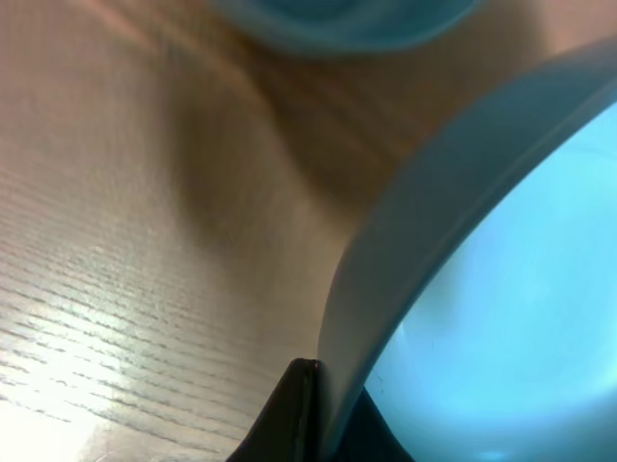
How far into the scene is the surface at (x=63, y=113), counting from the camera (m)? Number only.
0.186
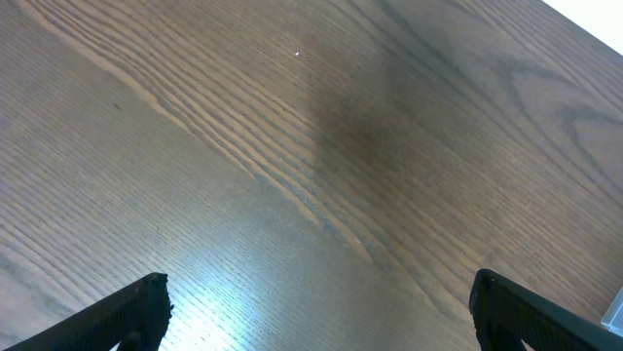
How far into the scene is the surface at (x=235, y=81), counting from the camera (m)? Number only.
0.316
